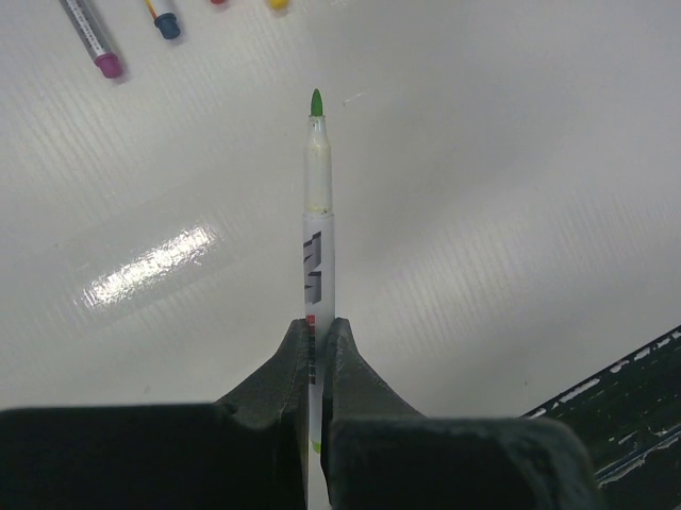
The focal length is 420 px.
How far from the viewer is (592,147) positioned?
24.0cm

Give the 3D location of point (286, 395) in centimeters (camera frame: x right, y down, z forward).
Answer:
(-1.1, 2.7, 8.0)

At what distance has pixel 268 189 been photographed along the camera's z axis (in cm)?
21.6

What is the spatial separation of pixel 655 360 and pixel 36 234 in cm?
36.6

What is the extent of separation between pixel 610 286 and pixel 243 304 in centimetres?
22.1

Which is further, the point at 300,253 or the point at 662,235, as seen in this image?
the point at 662,235

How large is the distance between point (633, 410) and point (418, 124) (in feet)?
0.753

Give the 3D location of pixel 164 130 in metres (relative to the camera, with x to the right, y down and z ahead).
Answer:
(-0.090, -0.064, 0.205)

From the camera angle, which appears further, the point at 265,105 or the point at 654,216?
the point at 654,216

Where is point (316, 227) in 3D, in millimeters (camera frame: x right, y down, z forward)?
(-9, -9, 126)

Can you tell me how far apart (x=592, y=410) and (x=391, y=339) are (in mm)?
142

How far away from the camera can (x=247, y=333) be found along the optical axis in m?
0.224

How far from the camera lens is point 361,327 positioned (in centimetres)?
23.3

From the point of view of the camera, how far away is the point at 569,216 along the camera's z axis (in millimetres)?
243

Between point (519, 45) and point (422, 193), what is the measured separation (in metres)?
0.098

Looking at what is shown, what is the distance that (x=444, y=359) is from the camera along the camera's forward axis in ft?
0.796

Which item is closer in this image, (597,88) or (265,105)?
(265,105)

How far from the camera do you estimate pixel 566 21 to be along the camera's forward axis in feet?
0.751

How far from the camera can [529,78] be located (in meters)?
0.230

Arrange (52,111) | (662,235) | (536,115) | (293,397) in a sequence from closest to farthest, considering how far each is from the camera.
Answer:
(293,397)
(52,111)
(536,115)
(662,235)

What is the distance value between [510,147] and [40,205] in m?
0.247

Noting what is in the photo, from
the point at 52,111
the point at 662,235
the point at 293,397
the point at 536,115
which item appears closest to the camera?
the point at 293,397

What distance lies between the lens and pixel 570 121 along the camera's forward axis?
236 millimetres
